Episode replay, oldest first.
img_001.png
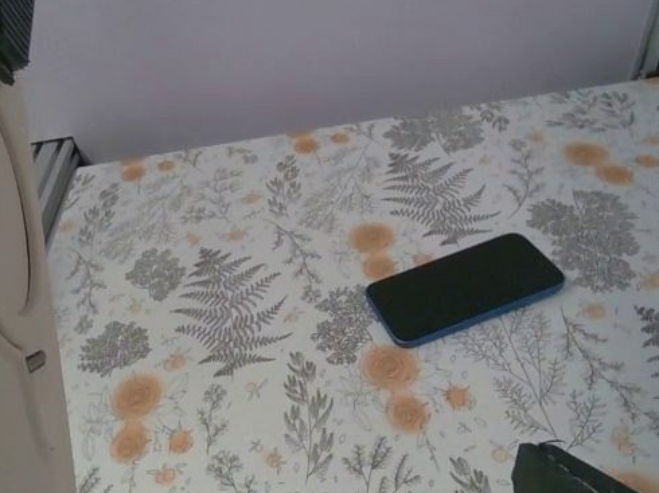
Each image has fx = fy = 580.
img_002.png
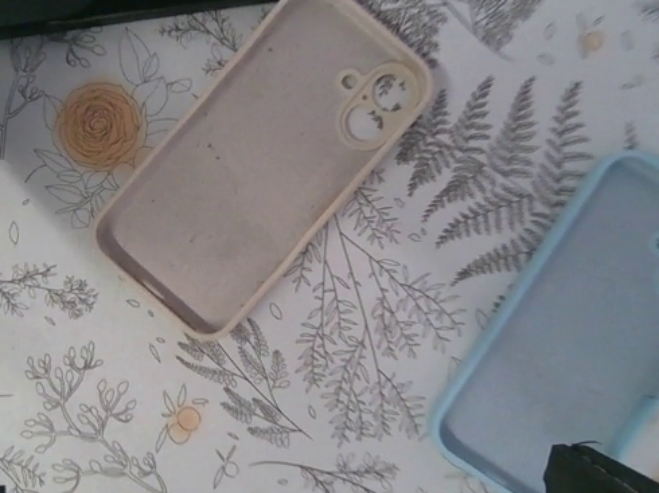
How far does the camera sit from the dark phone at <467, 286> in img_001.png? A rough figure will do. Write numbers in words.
Four hundred sixty-six millimetres

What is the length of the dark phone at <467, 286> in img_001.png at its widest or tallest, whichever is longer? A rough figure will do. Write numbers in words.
One hundred forty-eight millimetres

